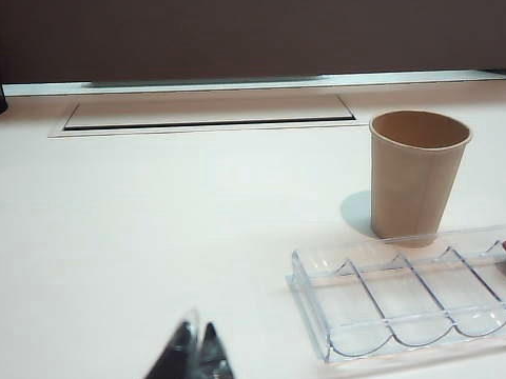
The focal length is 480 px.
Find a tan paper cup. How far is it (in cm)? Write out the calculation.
Position in the image: (440, 138)
Edge pixels: (420, 111), (421, 234)
Apparent span = √((421 − 420)² + (234 − 111)²) = 123 px
Real span ≈ 9.9 cm
Depth = focal length × real span ÷ apparent span = 480 × 9.9 ÷ 123 = 38.6 cm
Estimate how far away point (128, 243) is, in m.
0.39
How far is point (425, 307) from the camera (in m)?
0.32
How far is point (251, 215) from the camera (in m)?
0.42
